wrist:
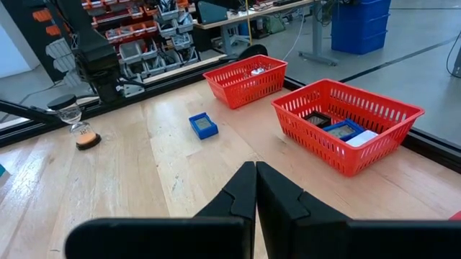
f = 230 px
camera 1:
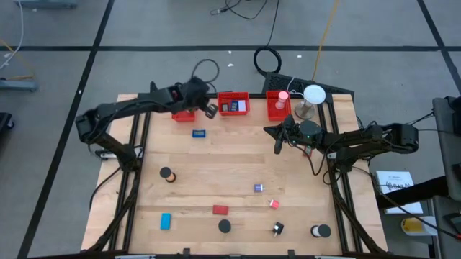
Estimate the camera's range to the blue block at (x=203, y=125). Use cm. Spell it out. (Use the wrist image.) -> forty-two centimetres
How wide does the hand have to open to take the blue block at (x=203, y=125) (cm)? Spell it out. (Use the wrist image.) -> four centimetres
